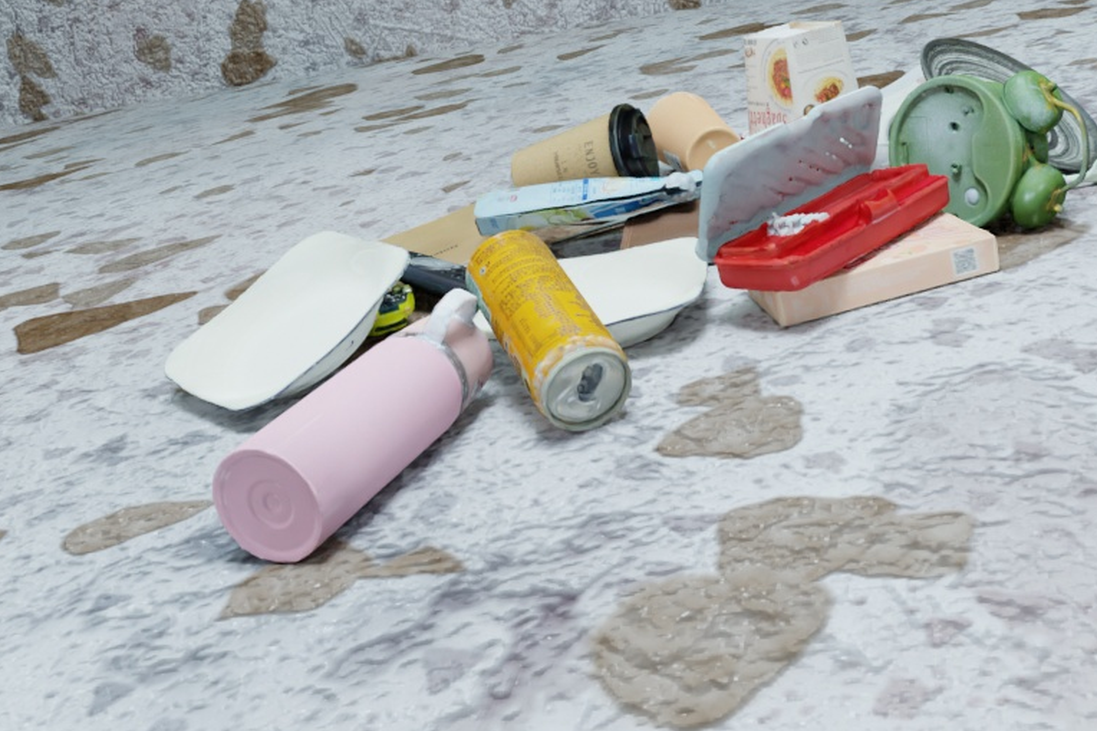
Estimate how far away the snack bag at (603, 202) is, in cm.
110.9
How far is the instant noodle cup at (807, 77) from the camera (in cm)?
132.9
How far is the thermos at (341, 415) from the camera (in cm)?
73.6
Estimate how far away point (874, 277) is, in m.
0.890
